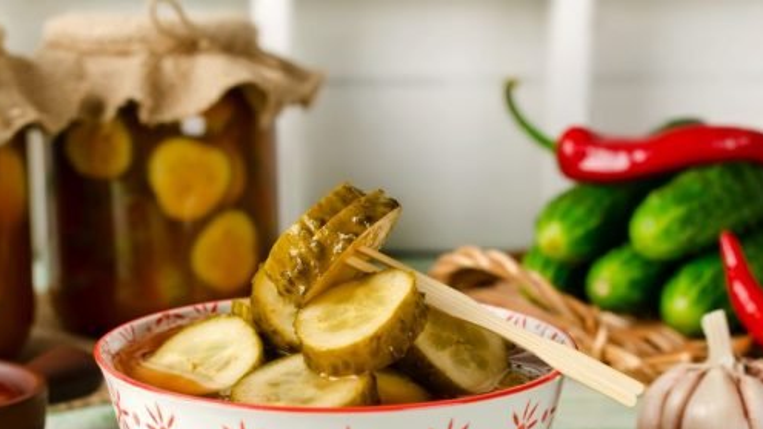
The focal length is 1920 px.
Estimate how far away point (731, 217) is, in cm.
77.8
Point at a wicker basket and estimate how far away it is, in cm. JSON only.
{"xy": [579, 314], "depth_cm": 79.5}
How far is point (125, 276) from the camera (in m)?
0.82
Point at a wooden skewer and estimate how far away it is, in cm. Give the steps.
Location: (516, 334)
Edge pixels: (359, 251), (639, 395)
Size in pixels = √((639 − 359)² + (395 − 251)²) = 315 px
Physical size ≈ 8.4 cm
Depth = focal length × physical size / size in pixels = 1920 × 8.4 / 315 = 51.2 cm
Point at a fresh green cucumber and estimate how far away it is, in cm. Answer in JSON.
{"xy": [708, 206], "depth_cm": 77.8}
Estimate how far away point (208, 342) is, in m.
0.53
